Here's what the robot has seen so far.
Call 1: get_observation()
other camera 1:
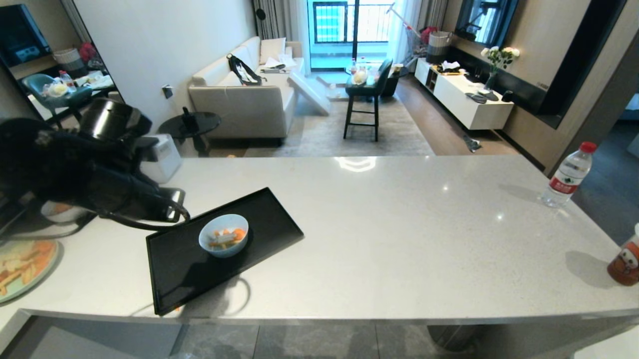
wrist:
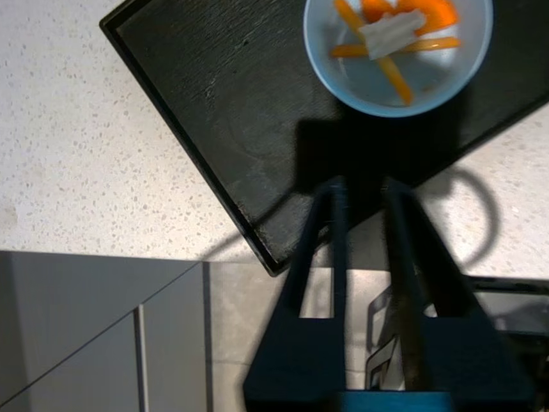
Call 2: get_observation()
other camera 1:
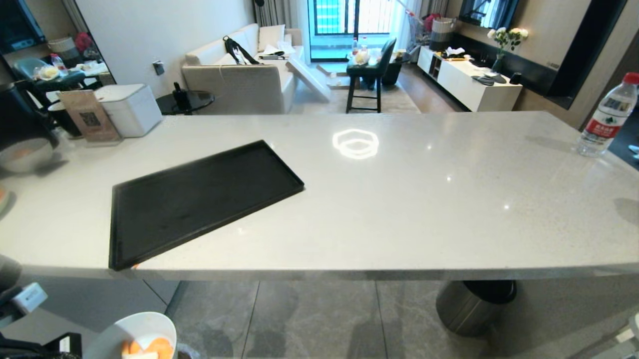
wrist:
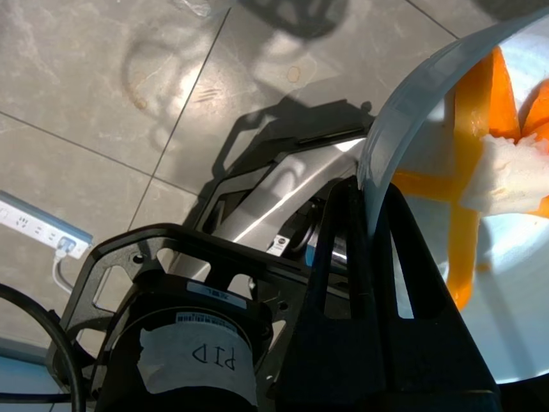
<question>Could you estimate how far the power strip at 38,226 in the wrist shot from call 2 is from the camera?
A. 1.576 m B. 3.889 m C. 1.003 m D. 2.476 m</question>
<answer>C. 1.003 m</answer>
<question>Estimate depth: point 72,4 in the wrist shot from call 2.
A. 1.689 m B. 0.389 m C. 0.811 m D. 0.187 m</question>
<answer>C. 0.811 m</answer>
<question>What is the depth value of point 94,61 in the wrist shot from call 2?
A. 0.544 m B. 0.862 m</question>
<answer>B. 0.862 m</answer>
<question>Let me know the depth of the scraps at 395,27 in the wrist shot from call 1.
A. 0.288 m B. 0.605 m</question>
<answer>A. 0.288 m</answer>
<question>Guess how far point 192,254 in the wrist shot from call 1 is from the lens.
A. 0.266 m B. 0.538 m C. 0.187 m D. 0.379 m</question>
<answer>D. 0.379 m</answer>
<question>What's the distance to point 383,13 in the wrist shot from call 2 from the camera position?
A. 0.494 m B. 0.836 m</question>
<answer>B. 0.836 m</answer>
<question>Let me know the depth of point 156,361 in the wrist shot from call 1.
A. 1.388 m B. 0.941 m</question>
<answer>B. 0.941 m</answer>
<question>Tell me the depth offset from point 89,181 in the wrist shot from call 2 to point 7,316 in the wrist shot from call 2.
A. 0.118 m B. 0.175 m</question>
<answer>B. 0.175 m</answer>
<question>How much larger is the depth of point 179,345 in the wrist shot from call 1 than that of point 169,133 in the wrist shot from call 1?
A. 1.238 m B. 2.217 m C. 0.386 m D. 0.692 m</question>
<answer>D. 0.692 m</answer>
